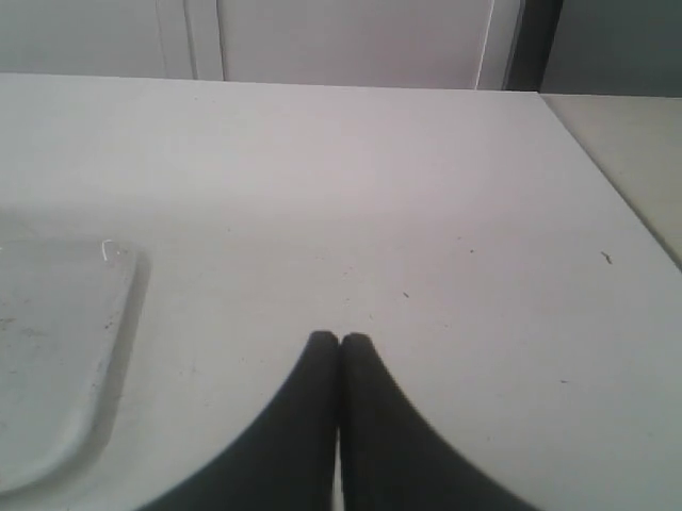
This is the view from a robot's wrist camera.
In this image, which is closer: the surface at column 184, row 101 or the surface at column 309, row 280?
Looks like the surface at column 309, row 280.
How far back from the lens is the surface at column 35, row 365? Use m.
0.314 metres.
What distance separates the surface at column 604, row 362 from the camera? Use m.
Depth: 0.335 metres.
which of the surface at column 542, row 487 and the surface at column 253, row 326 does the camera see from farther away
The surface at column 253, row 326 sits farther back.
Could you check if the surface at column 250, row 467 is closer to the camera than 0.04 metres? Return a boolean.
false
